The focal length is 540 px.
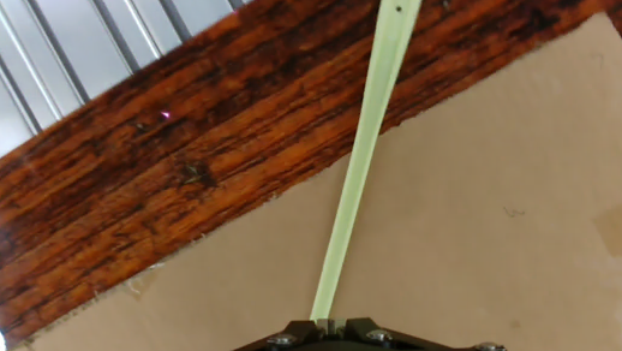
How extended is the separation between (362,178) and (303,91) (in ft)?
0.22

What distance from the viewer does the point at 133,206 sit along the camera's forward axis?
37.1cm

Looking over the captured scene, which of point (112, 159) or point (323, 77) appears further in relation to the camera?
point (112, 159)

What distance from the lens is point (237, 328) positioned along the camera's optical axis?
0.37 meters

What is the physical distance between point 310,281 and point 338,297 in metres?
0.02

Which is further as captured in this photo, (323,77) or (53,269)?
(53,269)

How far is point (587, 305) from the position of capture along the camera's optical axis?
0.34 m

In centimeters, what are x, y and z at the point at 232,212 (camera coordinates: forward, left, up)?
(36.3, 5.2, -2.4)

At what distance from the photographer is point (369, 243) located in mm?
353

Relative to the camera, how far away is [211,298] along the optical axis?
1.215 feet

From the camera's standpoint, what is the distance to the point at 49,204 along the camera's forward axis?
378mm

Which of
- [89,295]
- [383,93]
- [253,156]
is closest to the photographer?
[383,93]

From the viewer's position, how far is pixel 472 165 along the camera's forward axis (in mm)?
338

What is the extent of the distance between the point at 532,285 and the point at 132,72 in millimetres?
293

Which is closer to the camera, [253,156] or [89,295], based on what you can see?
[253,156]

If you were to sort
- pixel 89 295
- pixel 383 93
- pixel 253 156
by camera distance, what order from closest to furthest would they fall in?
pixel 383 93, pixel 253 156, pixel 89 295

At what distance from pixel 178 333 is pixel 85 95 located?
171 millimetres

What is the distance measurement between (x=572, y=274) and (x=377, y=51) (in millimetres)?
186

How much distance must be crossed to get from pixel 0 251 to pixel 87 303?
70 millimetres

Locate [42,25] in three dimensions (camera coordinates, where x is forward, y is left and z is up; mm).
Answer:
(368, 176, 98)

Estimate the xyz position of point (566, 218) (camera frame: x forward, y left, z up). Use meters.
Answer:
(0.333, -0.160, -0.027)

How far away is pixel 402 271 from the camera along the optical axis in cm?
35.1

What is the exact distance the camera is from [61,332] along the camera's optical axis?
38.6cm
